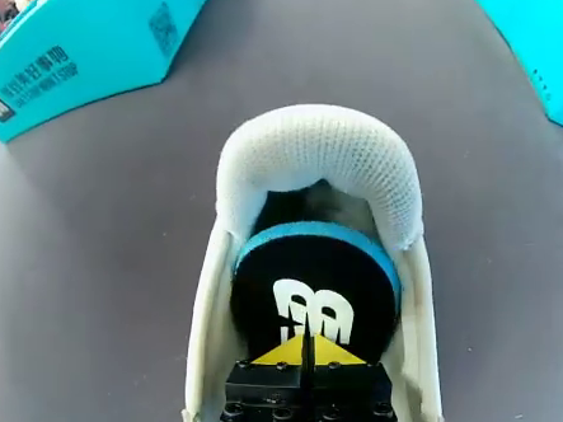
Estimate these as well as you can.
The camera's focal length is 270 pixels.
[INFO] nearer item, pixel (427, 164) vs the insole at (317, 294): The insole at (317, 294).
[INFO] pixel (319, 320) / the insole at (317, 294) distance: 14 mm.
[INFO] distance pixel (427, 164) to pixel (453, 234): 53 mm.
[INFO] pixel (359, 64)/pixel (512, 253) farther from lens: Pixel (359, 64).
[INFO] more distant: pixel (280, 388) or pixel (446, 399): Pixel (446, 399).
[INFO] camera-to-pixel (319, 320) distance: 99 mm.
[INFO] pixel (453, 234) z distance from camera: 152 mm.
